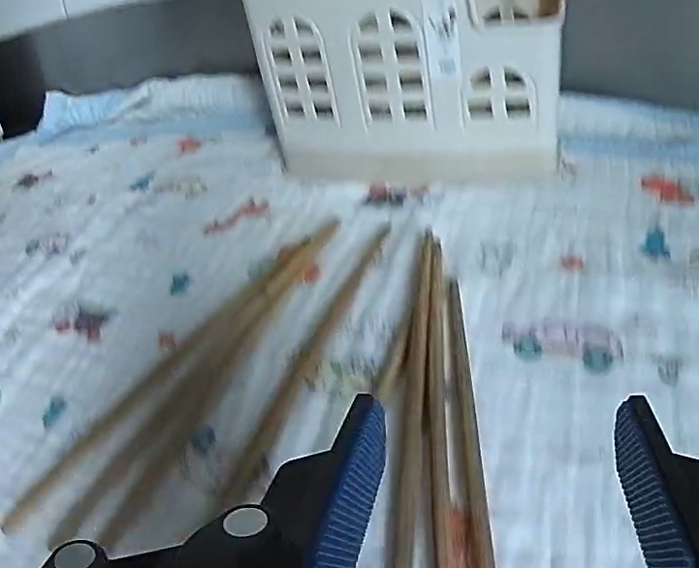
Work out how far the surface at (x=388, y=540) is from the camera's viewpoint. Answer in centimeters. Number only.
20.6
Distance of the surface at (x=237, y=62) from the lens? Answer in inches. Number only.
20.5
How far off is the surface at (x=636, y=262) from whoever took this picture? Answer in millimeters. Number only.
285
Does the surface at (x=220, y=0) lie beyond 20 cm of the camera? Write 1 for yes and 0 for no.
1
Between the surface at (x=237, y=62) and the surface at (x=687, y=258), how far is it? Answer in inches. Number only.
16.6
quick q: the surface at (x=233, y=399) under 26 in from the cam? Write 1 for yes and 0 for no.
1
